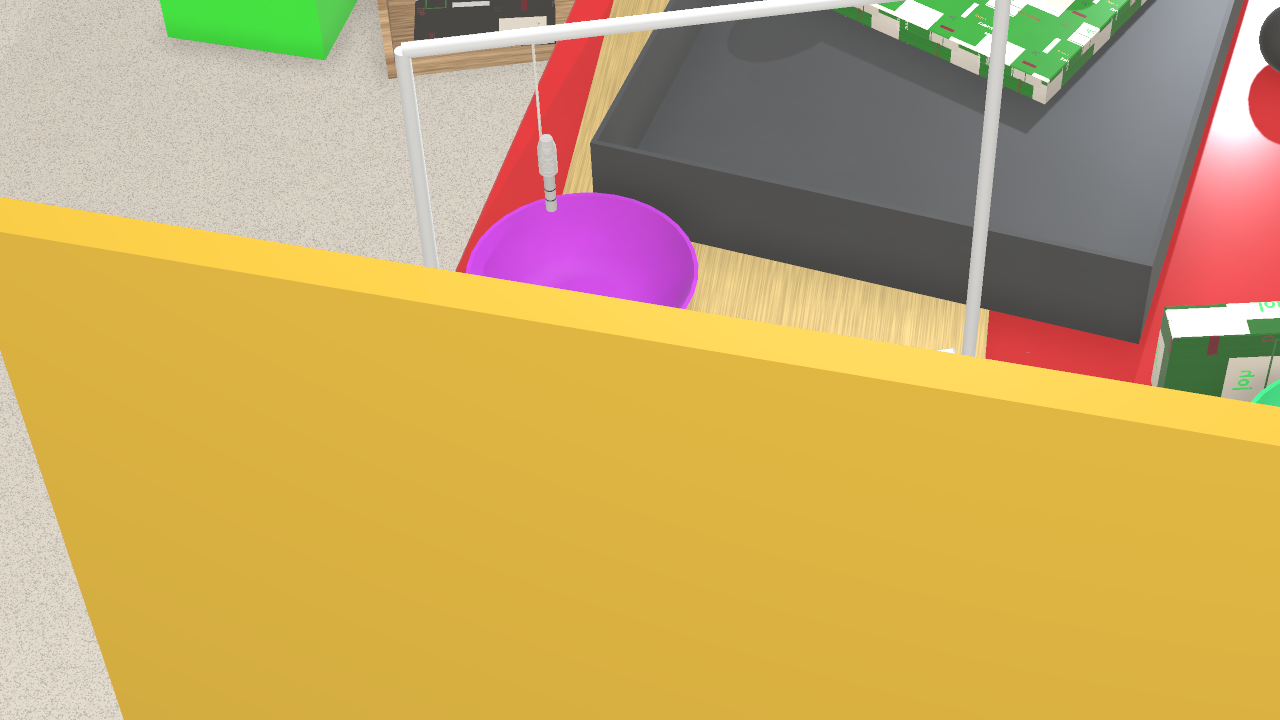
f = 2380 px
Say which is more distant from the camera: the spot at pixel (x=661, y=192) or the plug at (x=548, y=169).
The spot at pixel (x=661, y=192) is the more distant one.
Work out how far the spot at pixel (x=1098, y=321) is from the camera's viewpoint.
Roughly 5.4 feet.
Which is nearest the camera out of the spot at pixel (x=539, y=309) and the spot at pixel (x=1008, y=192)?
The spot at pixel (x=539, y=309) is closest.
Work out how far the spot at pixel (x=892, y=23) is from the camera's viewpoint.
It's about 6.1 feet away.
